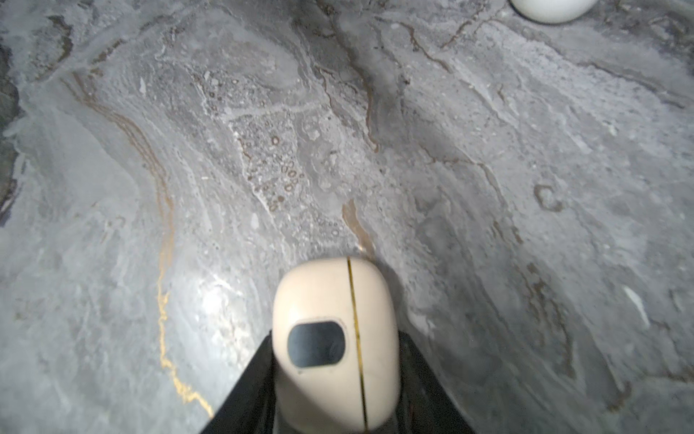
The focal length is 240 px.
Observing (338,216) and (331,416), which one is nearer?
(331,416)

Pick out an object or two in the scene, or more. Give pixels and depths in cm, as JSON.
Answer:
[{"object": "cream charging case", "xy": [326, 293], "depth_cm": 8.4}]

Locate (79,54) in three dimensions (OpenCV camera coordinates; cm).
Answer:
(-16.0, -9.2, 15.2)

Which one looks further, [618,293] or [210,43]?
[210,43]

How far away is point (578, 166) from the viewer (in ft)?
0.39

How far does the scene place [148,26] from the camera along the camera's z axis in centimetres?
15.7

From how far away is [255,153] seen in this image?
12.7 centimetres

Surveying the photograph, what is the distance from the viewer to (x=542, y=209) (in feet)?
0.37

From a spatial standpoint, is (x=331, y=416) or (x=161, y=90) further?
(x=161, y=90)

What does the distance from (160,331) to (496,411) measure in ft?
0.45

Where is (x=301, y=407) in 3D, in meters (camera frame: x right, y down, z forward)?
(-0.010, 0.057, 0.076)

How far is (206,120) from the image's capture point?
0.440 feet

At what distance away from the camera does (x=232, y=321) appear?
0.10 meters

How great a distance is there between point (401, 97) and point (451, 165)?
0.148 feet

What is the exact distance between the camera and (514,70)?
13.7cm

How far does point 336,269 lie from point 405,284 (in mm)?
36

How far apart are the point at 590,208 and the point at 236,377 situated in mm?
172

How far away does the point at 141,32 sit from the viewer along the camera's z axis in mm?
156
